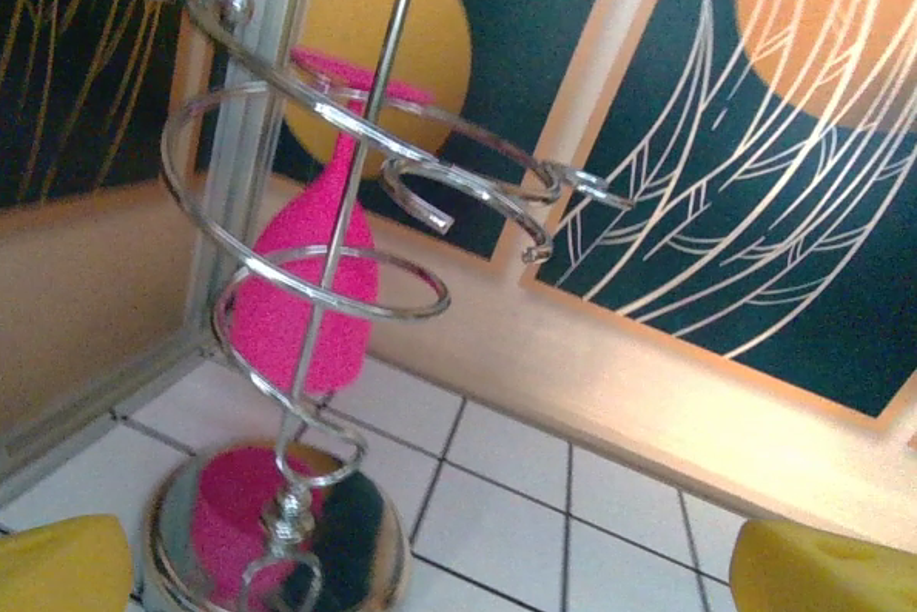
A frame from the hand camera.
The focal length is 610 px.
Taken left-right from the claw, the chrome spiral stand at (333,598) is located 2 inches left.
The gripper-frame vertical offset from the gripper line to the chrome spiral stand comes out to 7 inches down.
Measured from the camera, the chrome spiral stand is 12 inches away.
